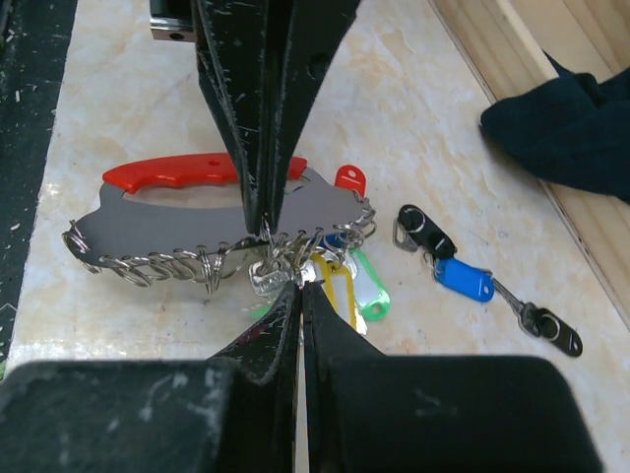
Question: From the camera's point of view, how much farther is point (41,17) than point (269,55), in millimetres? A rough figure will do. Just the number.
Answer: 126

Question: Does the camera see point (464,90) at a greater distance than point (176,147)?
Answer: Yes

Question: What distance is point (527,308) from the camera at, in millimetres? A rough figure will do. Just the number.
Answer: 282

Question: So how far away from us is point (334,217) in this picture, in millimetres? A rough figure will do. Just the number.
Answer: 209

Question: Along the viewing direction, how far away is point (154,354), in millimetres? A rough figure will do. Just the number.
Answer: 191

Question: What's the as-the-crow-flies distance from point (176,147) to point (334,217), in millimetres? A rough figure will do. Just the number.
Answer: 107

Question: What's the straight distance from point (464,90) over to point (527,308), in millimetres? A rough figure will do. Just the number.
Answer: 200

